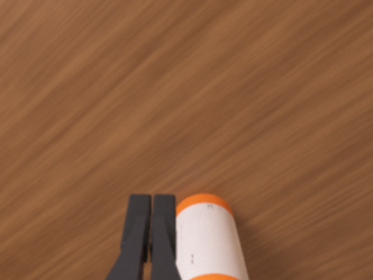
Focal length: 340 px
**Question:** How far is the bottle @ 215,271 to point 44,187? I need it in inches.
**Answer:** 7.2 inches

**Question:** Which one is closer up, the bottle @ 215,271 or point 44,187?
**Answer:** the bottle @ 215,271

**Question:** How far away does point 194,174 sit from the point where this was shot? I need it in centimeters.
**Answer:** 32.4 centimeters

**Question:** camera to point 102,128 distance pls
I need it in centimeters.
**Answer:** 30.0 centimeters

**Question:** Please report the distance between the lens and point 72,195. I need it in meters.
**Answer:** 0.330 meters

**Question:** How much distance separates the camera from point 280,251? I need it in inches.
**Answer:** 14.5 inches

